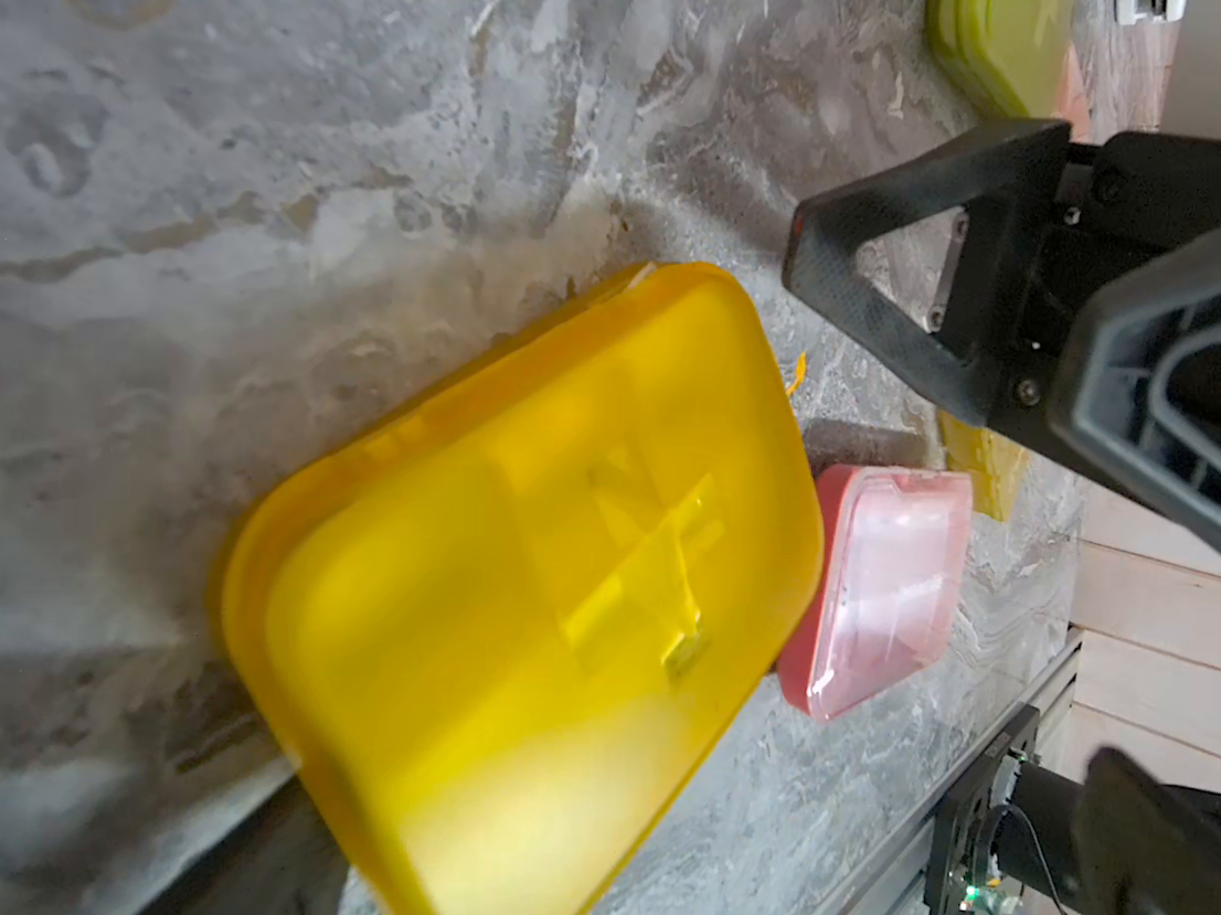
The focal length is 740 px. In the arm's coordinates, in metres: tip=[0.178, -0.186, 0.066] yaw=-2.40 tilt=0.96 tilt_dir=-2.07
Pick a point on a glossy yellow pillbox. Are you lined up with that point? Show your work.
Glossy yellow pillbox: pixel (513, 600)
Going straight down, the gripper lands at: (594, 719)
Gap right in the image ≈ -0.011 m
Gap up in the image ≈ 0.021 m
Image right, in the arm's axes = (cos(yaw), sin(yaw)) = (cos(-2.40), sin(-2.40)) = (-0.737, -0.675)
Image up, in the arm's axes = (-sin(yaw), cos(yaw)) = (0.675, -0.737)
Move = gap right × image right + gap up × image up = -0.011 × (-0.737, -0.675) + 0.021 × (0.675, -0.737) = (0.022, -0.008) m
New position = tip + move = (0.178, -0.186) + (0.022, -0.008) = (0.200, -0.194) m
Distance to move = √(0.022² + (-0.008)²) = 0.023 m
Lined up (within 0.02 m)? 0.023 ≥ 0.02, so no
